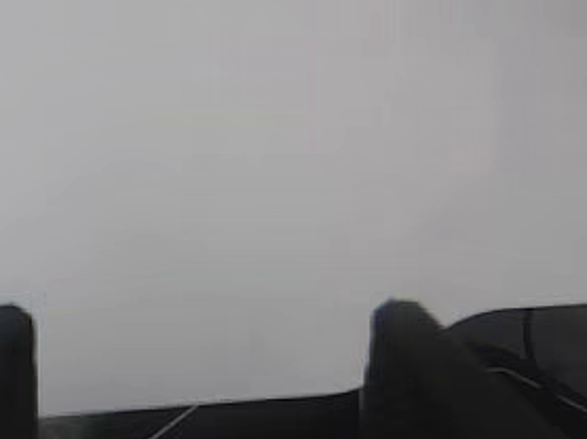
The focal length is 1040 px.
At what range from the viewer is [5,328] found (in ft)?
0.36

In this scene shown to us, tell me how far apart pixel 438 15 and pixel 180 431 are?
1.784ft

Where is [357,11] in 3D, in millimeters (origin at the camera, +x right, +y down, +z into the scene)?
(23, -74, 368)

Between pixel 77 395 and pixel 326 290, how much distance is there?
3.55 inches

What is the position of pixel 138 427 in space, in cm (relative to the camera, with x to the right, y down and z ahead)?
(-12.9, 17.1, 87.4)

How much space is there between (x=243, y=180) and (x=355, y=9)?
0.07 metres

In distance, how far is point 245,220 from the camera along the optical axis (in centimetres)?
35.5

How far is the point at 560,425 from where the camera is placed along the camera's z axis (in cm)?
97.9

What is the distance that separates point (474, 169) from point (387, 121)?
1.39 inches

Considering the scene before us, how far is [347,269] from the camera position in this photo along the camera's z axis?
36.3 cm

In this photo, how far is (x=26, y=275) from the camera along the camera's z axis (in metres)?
0.34

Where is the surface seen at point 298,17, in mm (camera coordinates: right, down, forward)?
(2, -71, 363)

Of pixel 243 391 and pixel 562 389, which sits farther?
pixel 562 389

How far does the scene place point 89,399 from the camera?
1.120 feet

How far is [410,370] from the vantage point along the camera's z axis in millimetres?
103

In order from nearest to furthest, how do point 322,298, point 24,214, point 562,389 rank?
1. point 24,214
2. point 322,298
3. point 562,389

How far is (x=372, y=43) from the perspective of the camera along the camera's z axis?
36.9 cm

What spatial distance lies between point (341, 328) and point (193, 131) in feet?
0.27

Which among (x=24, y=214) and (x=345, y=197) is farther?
(x=345, y=197)

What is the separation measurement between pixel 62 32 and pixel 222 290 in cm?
10.3

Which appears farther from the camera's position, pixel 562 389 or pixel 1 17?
pixel 562 389

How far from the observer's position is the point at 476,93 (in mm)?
377

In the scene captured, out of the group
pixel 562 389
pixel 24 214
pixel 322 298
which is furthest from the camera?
pixel 562 389
